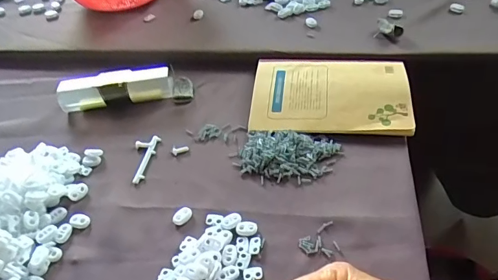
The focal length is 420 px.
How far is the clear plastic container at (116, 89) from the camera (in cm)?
58.6
